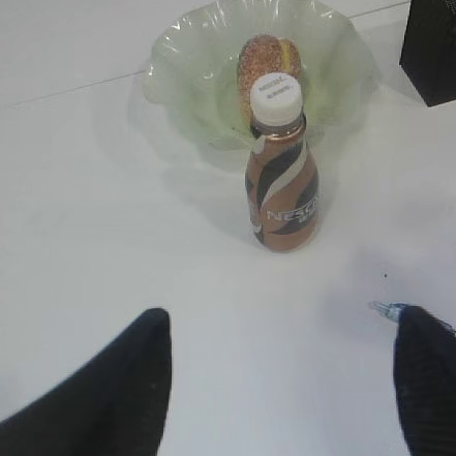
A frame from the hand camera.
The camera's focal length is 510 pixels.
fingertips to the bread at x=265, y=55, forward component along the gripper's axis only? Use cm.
About 39.4 cm
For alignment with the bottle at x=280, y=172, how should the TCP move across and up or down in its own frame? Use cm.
Right 0.1 cm / down 2.8 cm
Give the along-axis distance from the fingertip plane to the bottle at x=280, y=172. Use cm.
About 23.4 cm
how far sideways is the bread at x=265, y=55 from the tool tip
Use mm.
Left 13 mm
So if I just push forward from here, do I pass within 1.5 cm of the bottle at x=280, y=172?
No
